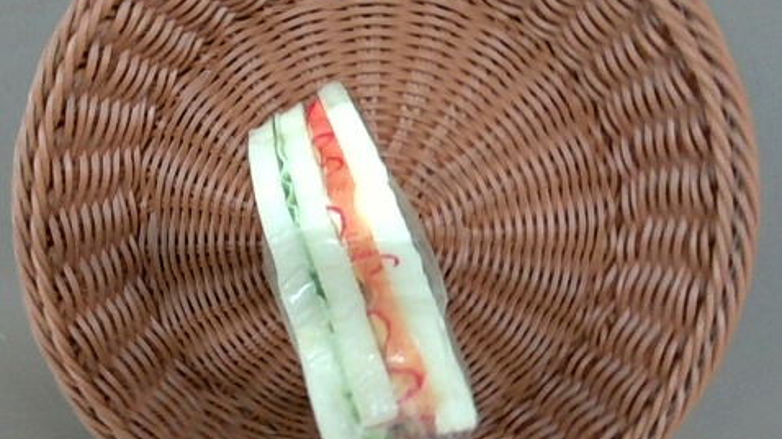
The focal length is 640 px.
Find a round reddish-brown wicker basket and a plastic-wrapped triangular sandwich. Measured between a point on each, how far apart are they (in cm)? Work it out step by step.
Round reddish-brown wicker basket: pixel (586, 215), depth ≈ 28.4 cm
Plastic-wrapped triangular sandwich: pixel (357, 289), depth ≈ 20.9 cm
Gap across the image ≈ 10.9 cm
Depth gap = 28.4 - 20.9 = 7.5 cm
Total distance = √(gap across the image² + depth gap²) = √(10.9² + 7.5²) = 13.2 cm
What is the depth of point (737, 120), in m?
0.232
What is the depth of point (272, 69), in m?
0.274
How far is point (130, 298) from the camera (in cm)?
29.1
